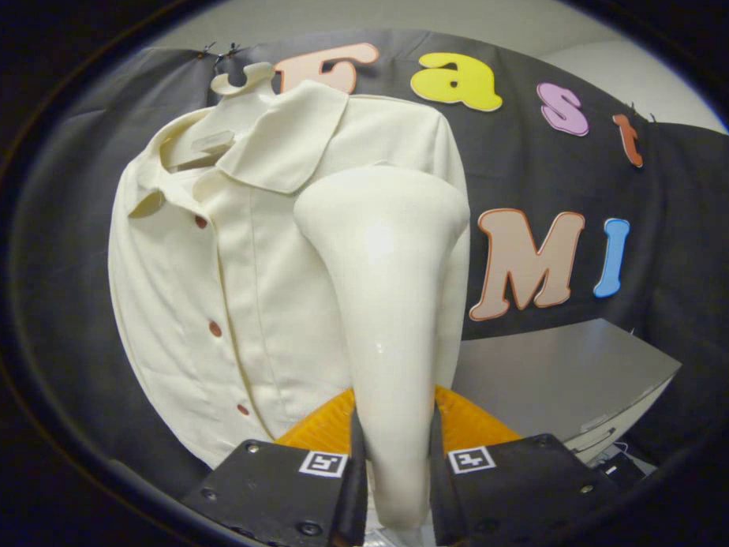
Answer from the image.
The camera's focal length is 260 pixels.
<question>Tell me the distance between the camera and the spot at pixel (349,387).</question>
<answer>18.6 centimeters</answer>
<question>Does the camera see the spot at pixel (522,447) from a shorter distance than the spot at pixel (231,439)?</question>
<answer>yes</answer>
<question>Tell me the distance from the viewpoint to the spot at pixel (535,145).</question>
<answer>46.4 centimeters</answer>
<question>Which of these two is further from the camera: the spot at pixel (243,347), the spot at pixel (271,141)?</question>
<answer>the spot at pixel (243,347)</answer>
